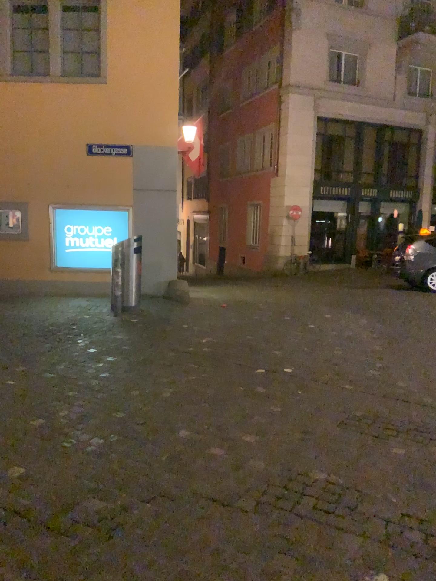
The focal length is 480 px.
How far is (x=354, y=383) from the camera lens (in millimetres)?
4418

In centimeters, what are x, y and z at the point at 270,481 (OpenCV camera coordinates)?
(31, 113, 278)

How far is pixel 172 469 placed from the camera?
2896 millimetres

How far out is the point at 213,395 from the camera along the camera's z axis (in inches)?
163

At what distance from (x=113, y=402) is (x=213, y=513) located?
171cm

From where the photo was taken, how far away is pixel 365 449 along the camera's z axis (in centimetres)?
316

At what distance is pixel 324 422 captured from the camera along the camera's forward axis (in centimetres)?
359

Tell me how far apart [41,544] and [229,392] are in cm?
219

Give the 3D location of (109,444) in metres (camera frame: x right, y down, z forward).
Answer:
(-0.72, 1.07, 3.21)

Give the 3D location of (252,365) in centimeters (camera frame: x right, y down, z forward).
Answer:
(36, 84, 497)

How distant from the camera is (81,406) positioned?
3.85 m

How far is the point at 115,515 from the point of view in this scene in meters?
2.46

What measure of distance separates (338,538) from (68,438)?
1889 millimetres

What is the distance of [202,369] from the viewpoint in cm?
484

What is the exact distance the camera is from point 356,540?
2273mm

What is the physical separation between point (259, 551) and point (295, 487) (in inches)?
22.5
